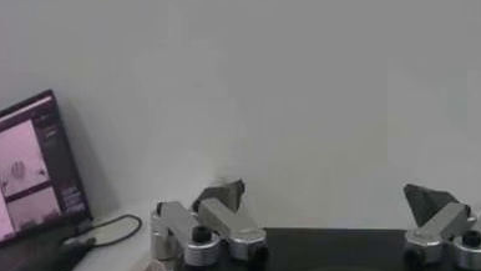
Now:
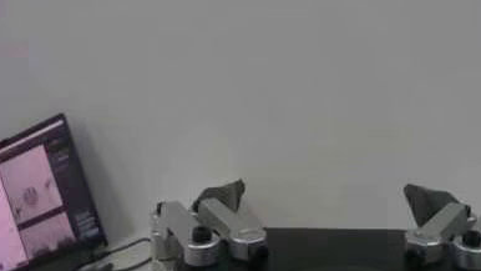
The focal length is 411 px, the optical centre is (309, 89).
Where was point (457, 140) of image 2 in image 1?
[439, 130]
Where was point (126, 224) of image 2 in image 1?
[111, 200]
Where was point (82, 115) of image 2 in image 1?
[72, 91]
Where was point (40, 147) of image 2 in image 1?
[28, 123]
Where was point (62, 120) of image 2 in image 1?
[51, 96]
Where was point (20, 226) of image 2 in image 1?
[7, 199]
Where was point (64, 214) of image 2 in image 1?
[50, 188]
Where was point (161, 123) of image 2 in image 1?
[149, 102]
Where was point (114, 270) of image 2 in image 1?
[96, 244]
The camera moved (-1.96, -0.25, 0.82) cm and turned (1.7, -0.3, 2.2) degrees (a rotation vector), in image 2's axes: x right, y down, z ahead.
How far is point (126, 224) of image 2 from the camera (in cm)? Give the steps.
In image 1: (111, 200)
Lens distortion: small
Without the rotation = (111, 200) rotated by (-1.7, 0.3, -2.2) degrees = (117, 220)
Disparity in x = 117 − 126 = -9 px, too small to triangulate
Depth by eye ≈ 75.9 cm
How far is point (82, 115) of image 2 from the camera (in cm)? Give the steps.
In image 1: (72, 91)
Lens distortion: small
Without the rotation = (72, 91) rotated by (-1.7, 0.3, -2.2) degrees = (75, 112)
Disparity in x = 75 − 82 = -7 px, too small to triangulate
Depth by eye ≈ 74.6 cm
